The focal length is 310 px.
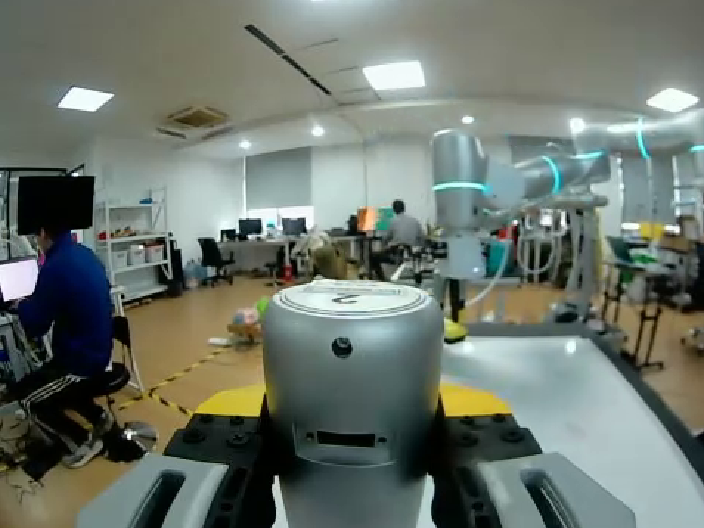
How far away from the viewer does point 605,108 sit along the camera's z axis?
9.210ft

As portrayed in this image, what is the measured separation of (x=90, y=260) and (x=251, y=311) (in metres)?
1.702

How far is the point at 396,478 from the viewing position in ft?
0.232

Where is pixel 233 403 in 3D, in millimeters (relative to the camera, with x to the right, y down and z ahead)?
(-36, 43, 85)

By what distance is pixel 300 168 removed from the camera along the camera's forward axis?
17.748ft

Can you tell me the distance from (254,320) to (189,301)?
2.008 meters

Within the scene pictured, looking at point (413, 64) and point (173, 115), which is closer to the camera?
point (413, 64)

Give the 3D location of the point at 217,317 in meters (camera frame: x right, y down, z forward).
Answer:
(-1.555, 0.633, 3.359)

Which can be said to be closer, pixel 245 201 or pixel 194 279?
pixel 194 279

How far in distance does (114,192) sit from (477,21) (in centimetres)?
501.4

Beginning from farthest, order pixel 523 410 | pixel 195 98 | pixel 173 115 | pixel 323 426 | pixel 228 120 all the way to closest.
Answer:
1. pixel 228 120
2. pixel 173 115
3. pixel 195 98
4. pixel 523 410
5. pixel 323 426

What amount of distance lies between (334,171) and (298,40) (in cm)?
312.3

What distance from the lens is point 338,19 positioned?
187.8cm

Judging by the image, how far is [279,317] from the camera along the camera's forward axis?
0.076 metres

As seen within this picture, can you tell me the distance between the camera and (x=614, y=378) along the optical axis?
16.16 inches

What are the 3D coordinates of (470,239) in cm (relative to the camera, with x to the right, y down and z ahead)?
(21.9, -4.4, 55.1)

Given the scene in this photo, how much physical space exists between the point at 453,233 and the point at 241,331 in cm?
241.7

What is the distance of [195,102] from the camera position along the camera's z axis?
123.86 inches

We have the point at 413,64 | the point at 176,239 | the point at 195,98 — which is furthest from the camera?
the point at 176,239

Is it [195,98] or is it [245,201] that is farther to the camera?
[245,201]

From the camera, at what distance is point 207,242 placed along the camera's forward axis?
503.2cm

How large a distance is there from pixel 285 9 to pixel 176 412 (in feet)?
9.192

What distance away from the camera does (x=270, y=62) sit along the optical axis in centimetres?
250.8
